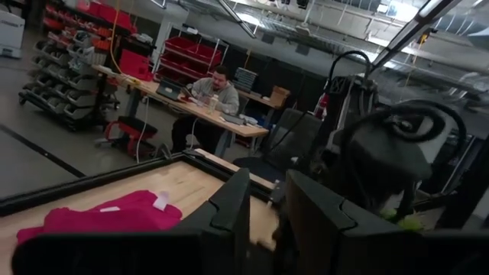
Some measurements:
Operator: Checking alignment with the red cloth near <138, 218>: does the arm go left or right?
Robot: It's left for the red cloth near <138, 218>.
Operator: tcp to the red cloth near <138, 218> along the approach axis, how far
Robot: I'd say 0.200 metres.
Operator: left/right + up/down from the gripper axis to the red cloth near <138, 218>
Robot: Shift 0.167 metres left and 0.173 metres down.
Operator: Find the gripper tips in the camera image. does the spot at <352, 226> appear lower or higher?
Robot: The spot at <352, 226> is lower in the camera image.
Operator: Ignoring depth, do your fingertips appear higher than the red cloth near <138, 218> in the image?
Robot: Yes.
